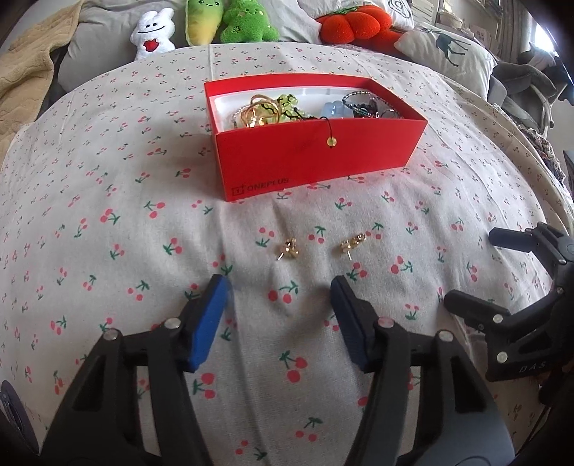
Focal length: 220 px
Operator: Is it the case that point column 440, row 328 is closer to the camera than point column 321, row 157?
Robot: Yes.
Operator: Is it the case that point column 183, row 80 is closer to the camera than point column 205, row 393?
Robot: No.
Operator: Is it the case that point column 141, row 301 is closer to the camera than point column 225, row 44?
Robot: Yes.
